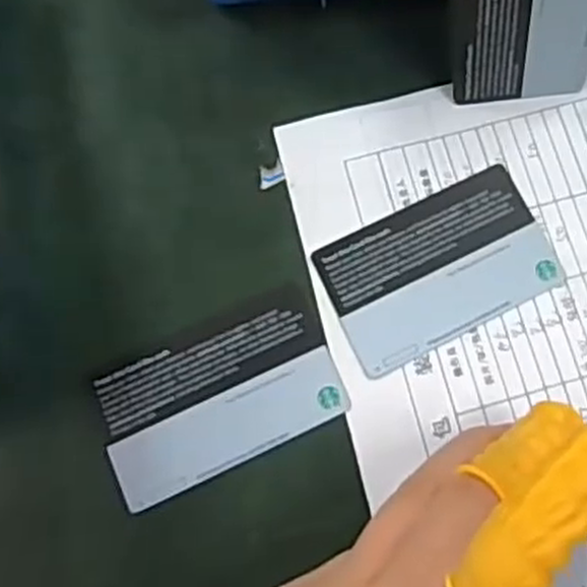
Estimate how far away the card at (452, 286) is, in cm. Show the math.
Edges: (338, 318), (537, 220)
Real size ~ 8.5 cm
Size in pixels = sqrt((537 - 338)**2 + (318 - 220)**2) = 222 px
Focal length ~ 800 px
Distance = focal length * real size / size in pixels = 800 * 8.5 / 222 = 30.6 cm
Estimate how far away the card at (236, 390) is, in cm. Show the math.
Edges: (106, 453), (329, 352)
Real size ~ 8.9 cm
Size in pixels = sqrt((329 - 106)**2 + (453 - 352)**2) = 245 px
Distance = focal length * real size / size in pixels = 800 * 8.9 / 245 = 29.1 cm
